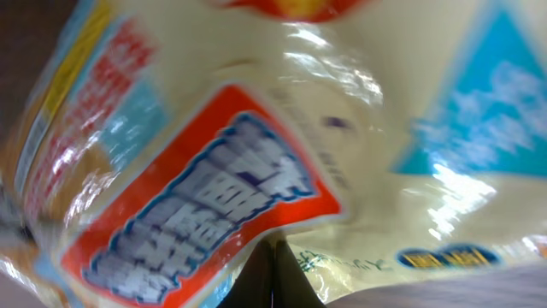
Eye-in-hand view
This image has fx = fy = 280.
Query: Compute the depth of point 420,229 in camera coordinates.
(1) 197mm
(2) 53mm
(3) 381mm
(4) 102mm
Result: 4
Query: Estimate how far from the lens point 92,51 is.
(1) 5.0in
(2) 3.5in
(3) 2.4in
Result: 2
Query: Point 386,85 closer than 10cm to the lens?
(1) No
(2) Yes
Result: 2
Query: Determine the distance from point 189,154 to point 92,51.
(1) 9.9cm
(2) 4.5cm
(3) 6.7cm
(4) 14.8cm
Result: 2
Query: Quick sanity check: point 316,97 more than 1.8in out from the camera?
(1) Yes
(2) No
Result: 1
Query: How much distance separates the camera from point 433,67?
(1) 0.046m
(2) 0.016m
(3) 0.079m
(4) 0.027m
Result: 3
